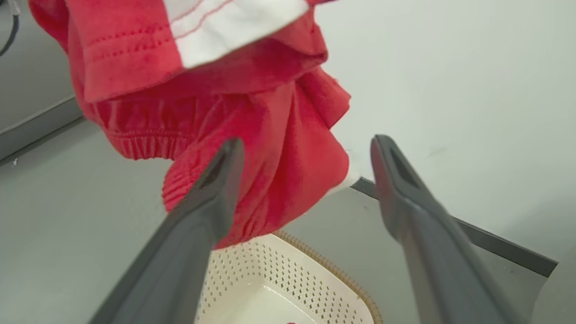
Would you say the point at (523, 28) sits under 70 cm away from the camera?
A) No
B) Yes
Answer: B
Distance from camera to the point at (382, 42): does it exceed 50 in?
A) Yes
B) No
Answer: B
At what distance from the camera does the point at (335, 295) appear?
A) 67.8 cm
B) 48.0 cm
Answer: B
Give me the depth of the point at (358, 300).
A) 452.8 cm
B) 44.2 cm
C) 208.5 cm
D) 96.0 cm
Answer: B
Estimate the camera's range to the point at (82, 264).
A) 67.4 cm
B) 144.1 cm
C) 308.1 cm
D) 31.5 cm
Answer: A
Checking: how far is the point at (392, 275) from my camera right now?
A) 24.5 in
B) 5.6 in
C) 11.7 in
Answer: A
